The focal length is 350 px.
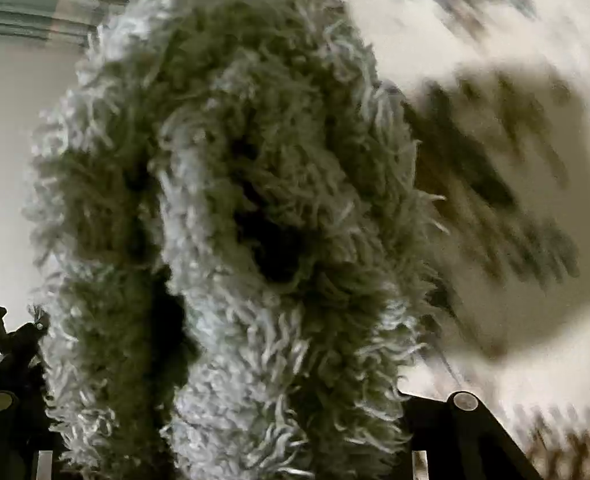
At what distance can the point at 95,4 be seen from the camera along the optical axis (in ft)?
4.318

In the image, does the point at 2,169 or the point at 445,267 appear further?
the point at 2,169

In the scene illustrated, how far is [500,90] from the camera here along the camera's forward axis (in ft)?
0.862

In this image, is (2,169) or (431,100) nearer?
(431,100)

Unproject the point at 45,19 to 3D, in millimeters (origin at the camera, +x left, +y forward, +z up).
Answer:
(1321, 1264, 1228)

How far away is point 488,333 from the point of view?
0.907 feet

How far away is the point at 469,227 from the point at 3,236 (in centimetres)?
193.5

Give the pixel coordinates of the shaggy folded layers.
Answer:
(234, 188)

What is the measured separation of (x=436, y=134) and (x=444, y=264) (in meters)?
0.124

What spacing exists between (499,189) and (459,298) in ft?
0.342

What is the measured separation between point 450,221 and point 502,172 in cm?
6.9

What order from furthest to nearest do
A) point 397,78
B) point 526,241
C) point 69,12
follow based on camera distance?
point 69,12
point 397,78
point 526,241

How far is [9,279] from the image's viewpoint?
1.333 meters

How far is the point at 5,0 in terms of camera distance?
994 mm

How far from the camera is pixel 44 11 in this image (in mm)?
1206

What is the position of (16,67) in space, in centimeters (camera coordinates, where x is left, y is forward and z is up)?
(159.5, 136.7, 101.4)

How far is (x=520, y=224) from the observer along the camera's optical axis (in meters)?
0.259

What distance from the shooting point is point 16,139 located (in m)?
1.393
